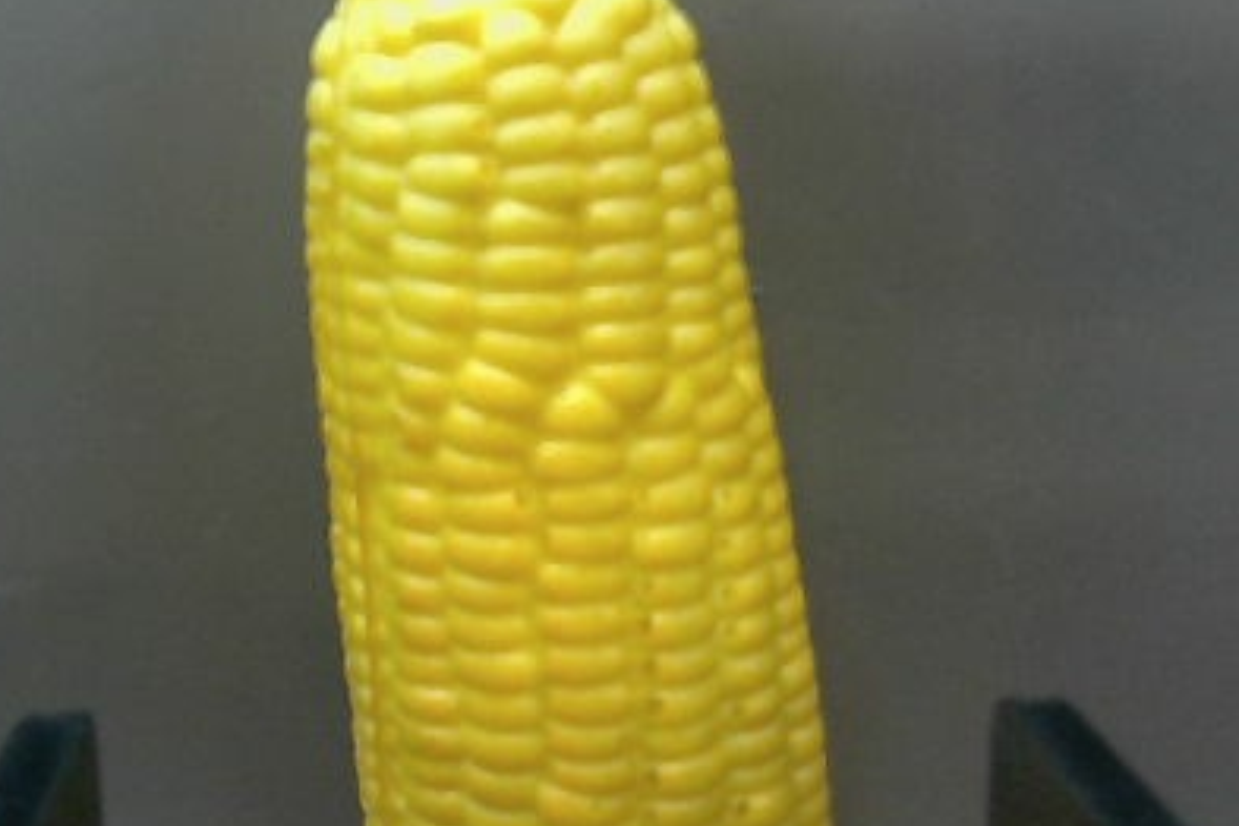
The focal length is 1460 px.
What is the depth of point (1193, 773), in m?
0.176
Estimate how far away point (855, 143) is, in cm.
16.4
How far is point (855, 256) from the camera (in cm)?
16.7
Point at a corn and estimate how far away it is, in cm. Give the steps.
Location: (581, 669)
Edge pixels: (316, 339), (744, 288)
Apparent size = sqrt((744 - 316)^2 + (339 - 288)^2) = 431 px
Actual size: about 4.2 cm
Distance from the camera = focal length * actual size / apparent size = 1460 * 4.2 / 431 = 14.2 cm
